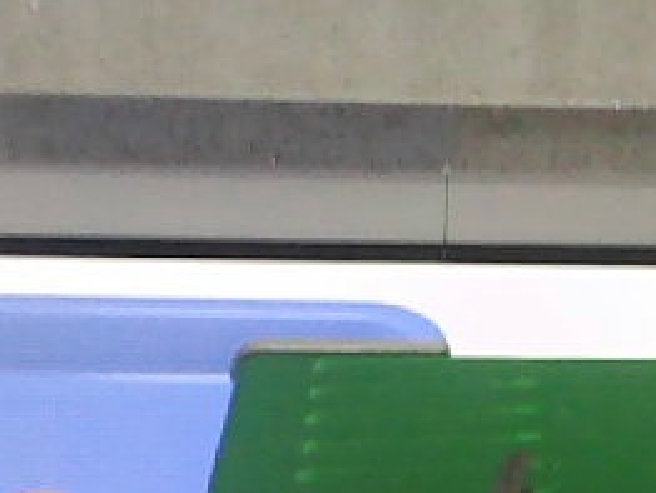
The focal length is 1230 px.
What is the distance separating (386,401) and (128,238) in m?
0.246

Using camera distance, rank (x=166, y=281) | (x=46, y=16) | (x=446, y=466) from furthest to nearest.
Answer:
(x=46, y=16)
(x=166, y=281)
(x=446, y=466)

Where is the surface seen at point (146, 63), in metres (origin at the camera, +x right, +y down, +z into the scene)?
(-0.085, -0.086, 0.612)

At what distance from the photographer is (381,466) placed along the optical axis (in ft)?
1.315

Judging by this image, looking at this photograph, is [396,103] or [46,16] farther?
[46,16]

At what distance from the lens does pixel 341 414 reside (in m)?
0.424

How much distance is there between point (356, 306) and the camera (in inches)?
21.28

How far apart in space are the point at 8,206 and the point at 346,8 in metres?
0.200

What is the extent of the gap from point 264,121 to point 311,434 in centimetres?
21.2

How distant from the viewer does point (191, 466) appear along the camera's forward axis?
502 mm

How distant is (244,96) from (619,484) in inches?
10.89

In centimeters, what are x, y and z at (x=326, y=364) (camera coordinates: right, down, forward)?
(-0.1, 4.3, 44.8)

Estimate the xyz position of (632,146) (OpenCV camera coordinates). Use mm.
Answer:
(144, -48, 577)

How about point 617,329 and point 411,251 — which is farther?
point 411,251

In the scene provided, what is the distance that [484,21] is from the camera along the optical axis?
2.139 ft

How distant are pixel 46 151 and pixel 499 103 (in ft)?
0.704

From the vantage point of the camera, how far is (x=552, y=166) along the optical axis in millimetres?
588

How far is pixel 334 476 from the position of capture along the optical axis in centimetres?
39.8

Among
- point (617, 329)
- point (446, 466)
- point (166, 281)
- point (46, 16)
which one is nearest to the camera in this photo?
point (446, 466)

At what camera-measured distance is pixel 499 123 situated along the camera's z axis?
0.577 m

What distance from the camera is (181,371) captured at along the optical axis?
54.9 centimetres

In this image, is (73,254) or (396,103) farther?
(73,254)

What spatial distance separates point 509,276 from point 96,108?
0.210 metres
